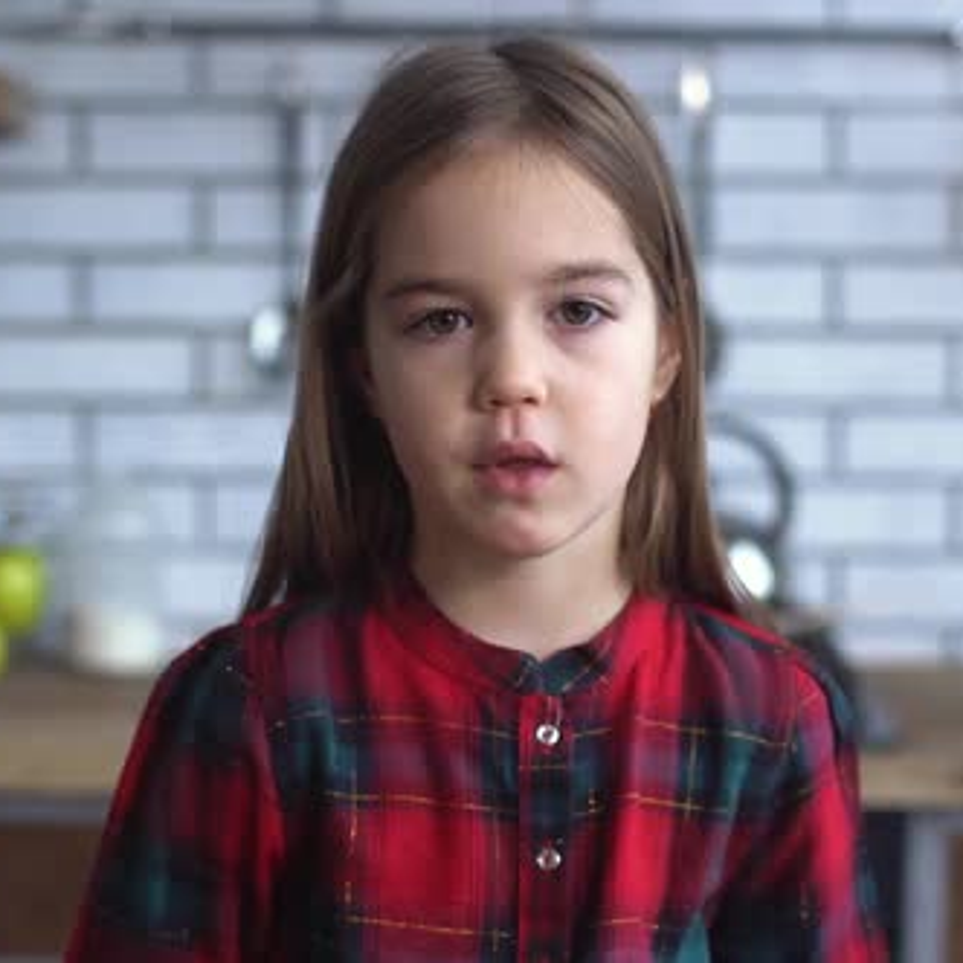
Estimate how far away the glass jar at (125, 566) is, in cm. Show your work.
Endpoints: (116, 481), (116, 676)
Physical size ≈ 23.8 cm
Size in the image = 676 - 481 = 195 px
Focal length ≈ 1750 px
Depth = focal length * physical size / size in the image = 1750 * 23.8 / 195 = 213.6 cm
